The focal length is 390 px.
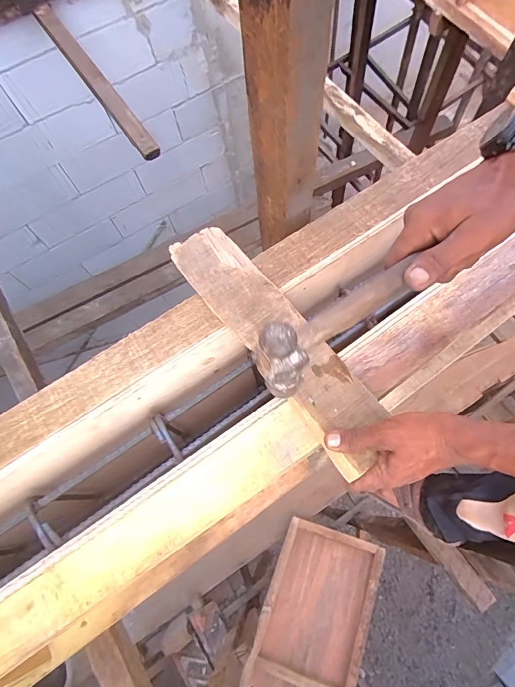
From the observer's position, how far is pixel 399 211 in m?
0.506

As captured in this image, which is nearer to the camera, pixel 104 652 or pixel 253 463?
pixel 253 463

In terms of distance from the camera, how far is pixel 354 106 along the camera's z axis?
3.403ft

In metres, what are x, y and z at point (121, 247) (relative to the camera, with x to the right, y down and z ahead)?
(-0.776, -0.557, 2.400)

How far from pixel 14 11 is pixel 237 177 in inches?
49.66

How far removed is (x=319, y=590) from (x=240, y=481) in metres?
1.456

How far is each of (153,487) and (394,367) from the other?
0.953 ft

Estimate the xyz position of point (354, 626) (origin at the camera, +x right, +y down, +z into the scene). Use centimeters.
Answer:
(37.3, 107.6, 143.0)

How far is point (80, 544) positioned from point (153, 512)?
76 millimetres

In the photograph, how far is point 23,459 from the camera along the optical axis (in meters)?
0.440

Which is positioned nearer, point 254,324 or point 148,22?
point 254,324

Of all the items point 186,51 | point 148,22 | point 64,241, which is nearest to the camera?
point 148,22

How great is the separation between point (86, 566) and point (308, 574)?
145.6 cm

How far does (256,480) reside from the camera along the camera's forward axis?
15.97 inches

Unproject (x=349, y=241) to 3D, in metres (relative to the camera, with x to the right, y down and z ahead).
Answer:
(0.120, -0.130, 0.500)

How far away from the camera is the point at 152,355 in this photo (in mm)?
470

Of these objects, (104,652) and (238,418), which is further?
(104,652)

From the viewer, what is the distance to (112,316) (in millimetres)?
2036

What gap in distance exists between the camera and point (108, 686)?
686 mm

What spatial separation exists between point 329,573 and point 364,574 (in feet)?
0.513

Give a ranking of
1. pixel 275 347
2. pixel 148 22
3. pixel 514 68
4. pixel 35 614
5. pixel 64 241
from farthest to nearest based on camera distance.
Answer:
1. pixel 64 241
2. pixel 148 22
3. pixel 514 68
4. pixel 35 614
5. pixel 275 347

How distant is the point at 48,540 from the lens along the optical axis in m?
0.451

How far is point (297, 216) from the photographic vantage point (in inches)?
21.21
